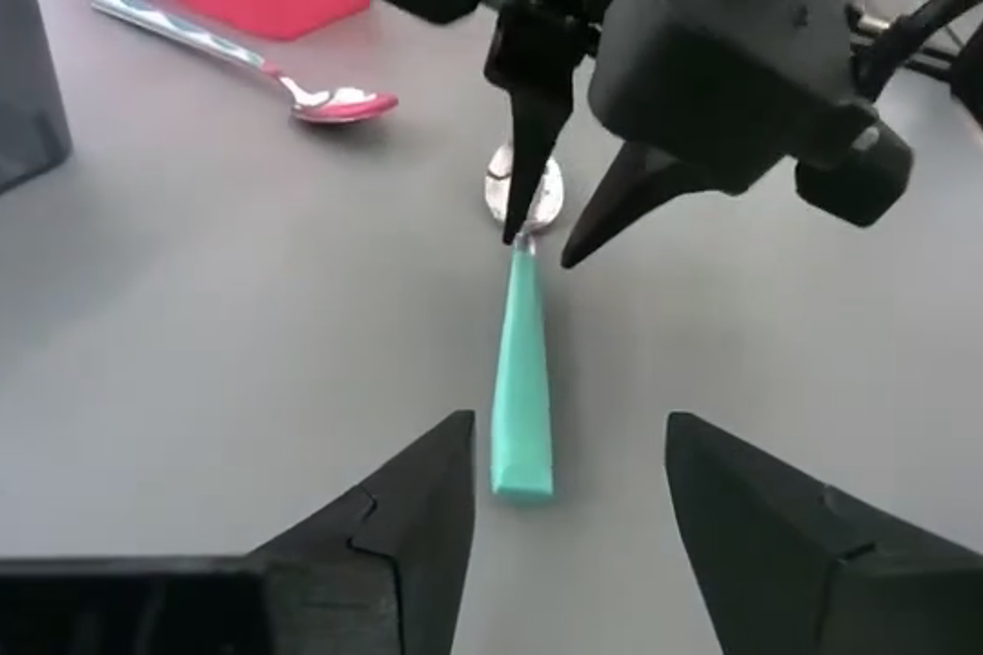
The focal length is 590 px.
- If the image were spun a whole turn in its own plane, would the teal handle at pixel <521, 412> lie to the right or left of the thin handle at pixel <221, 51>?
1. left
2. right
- 2.
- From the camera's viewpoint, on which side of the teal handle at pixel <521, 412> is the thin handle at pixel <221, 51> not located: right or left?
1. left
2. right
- 2.
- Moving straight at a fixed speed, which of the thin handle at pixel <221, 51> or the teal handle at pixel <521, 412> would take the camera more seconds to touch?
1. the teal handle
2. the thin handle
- 2.
